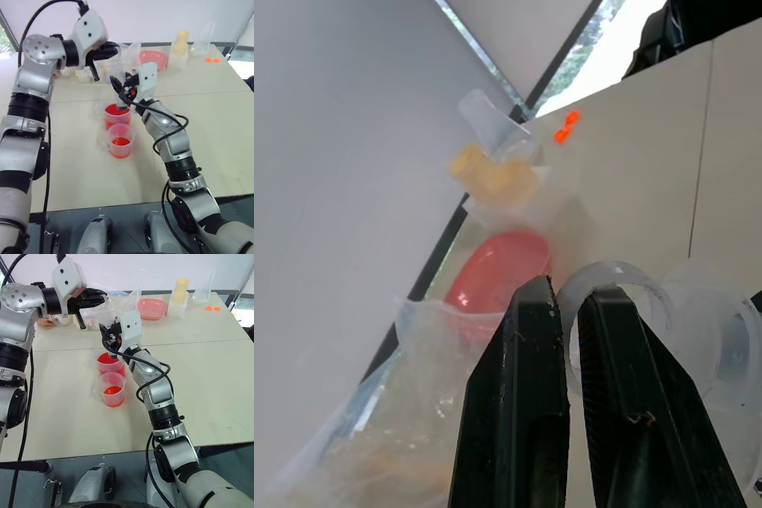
Operator: what is distance of the spot at (458, 234) to the camera
Measure in centimeters.
Robot: 72.9
Operator: Estimate the extra distance from the camera to the spot at (504, 66) compared with the spot at (608, 322). Measure in centimeters.
Robot: 88.0
Operator: I'd like the distance from the camera to the spot at (468, 410). Measure in centimeters.
Robot: 6.3
Operator: I need the actual distance from the spot at (434, 239) to the spot at (458, 234), not the on-screen one. Measure in centimeters.
Robot: 8.2
Operator: Please estimate how far the spot at (468, 410) lies from the spot at (608, 322). Measure in centimeters.
Robot: 2.8
Operator: Could you estimate how far the spot at (620, 314) is from the camera, in centimeters?
Robot: 7.5
Operator: How much larger is the depth of the spot at (434, 239) than that of the spot at (664, 382), in centimeters?
Robot: 72.8
